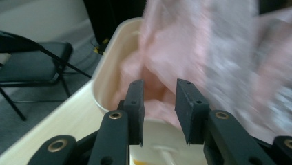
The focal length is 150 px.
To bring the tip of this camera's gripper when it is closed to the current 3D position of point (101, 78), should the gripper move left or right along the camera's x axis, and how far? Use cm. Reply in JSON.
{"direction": "left", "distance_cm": 6.0}

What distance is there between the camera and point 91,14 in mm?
1355

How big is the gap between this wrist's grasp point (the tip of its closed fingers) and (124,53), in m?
0.142

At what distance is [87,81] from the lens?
139.4cm

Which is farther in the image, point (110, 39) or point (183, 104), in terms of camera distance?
point (110, 39)

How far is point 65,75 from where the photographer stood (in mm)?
1449

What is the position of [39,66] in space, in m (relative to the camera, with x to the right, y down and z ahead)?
(-0.664, -0.100, 0.927)

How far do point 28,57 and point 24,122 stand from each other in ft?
1.718

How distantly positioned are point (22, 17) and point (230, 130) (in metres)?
1.685

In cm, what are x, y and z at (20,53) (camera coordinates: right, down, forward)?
(-84.9, -19.2, 100.2)

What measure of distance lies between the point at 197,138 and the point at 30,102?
1.546m

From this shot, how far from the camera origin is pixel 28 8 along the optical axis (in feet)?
4.098

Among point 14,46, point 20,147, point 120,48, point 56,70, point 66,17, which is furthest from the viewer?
point 66,17

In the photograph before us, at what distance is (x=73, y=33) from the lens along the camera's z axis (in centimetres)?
171.9

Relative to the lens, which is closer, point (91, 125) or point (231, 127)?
point (231, 127)

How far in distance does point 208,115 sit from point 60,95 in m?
1.450

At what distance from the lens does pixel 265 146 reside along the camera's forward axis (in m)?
0.061

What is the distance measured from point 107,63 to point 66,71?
1510 millimetres

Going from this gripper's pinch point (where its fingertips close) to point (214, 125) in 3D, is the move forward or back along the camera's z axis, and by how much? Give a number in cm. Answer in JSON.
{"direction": "back", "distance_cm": 4.9}

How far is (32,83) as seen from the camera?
880 mm

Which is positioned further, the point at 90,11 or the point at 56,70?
the point at 90,11

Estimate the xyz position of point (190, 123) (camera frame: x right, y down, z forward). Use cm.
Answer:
(2.3, 2.1, 7.7)

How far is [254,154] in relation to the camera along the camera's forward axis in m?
0.048

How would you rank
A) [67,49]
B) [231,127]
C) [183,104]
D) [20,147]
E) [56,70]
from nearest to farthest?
[231,127] → [183,104] → [20,147] → [56,70] → [67,49]

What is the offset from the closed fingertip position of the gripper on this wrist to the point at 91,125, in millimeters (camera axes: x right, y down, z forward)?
(-167, 120, 320)

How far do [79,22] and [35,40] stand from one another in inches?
20.72

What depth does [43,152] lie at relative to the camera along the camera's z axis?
5.2cm
